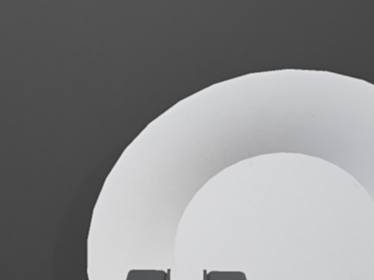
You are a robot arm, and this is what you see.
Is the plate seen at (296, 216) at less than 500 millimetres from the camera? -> Yes
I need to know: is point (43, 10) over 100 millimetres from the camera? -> Yes
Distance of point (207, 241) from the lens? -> Approximately 211 millimetres
